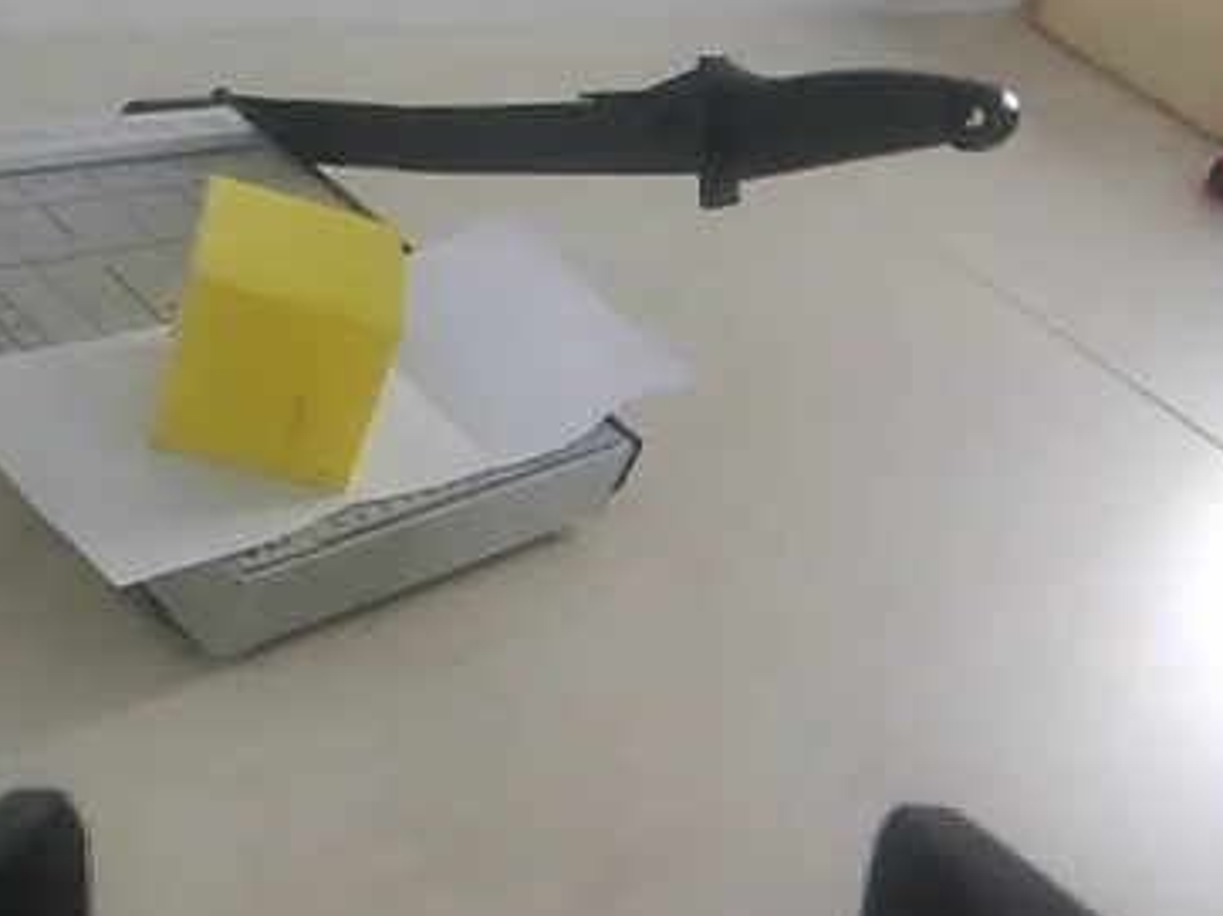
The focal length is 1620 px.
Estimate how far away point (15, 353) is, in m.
0.492
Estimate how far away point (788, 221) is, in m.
0.863
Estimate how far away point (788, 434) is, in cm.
68.5
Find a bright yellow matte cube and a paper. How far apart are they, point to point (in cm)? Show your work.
Bright yellow matte cube: pixel (292, 305), depth ≈ 44.9 cm
Paper: pixel (518, 356), depth ≈ 56.9 cm
Offset across the image ≈ 6.5 cm
Depth offset = 56.9 − 44.9 = 12.0 cm
Total distance = √(offset across the image² + depth offset²) = √(6.5² + 12.0²) = 13.6 cm
